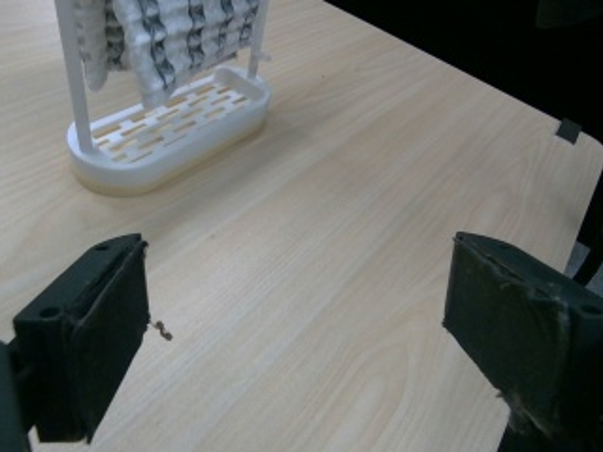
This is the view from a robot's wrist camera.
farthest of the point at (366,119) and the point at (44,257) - the point at (366,119)
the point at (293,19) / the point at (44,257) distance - 41.3 cm
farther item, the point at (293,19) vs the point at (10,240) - the point at (293,19)
